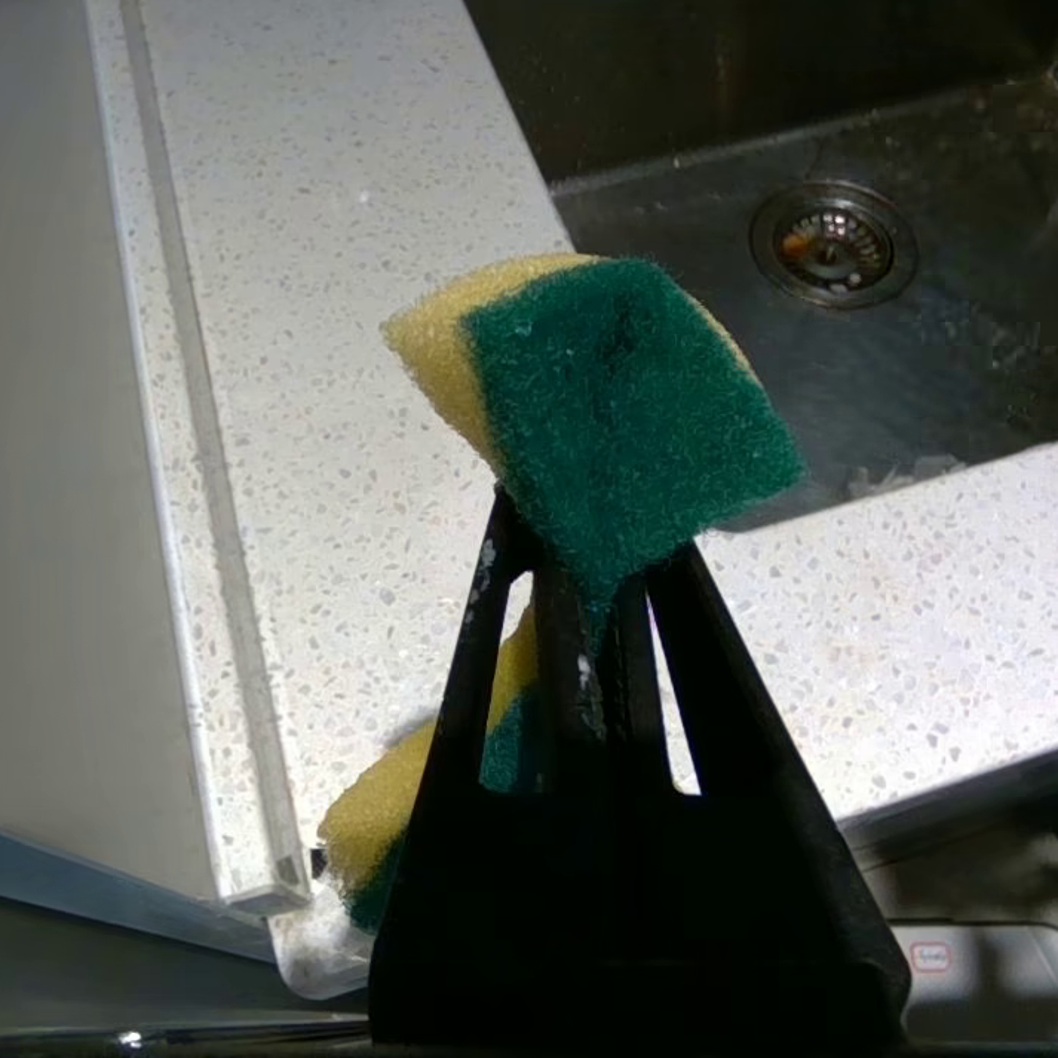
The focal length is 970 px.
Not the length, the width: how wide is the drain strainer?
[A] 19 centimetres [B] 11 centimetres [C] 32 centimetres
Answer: [B] 11 centimetres
